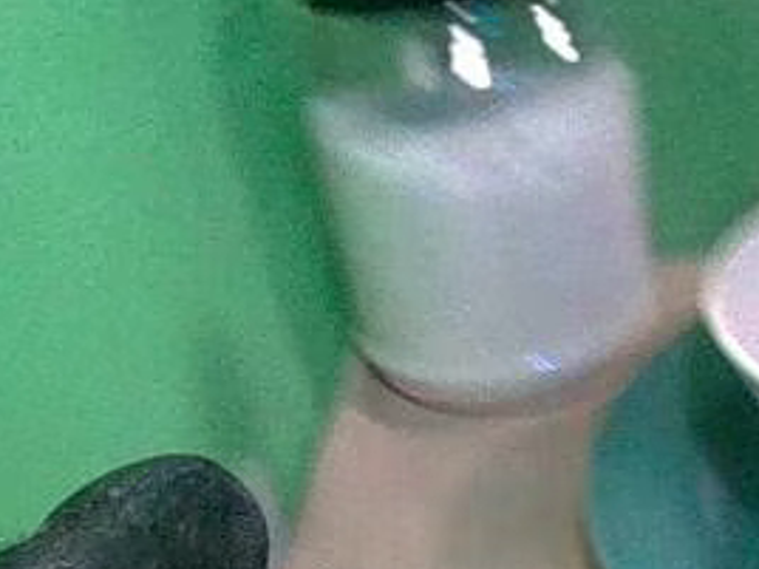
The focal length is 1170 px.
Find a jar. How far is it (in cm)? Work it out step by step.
Pixel: (474, 128)
Edges: (321, 167), (635, 105)
Span in the image = √((635 - 321)² + (167 - 105)²) = 320 px
Real span ≈ 9.9 cm
Depth = focal length · real span / span in the image = 1170 · 9.9 / 320 = 36.2 cm
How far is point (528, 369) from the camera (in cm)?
37.2
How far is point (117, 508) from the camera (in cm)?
8.5
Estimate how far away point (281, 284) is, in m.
0.357
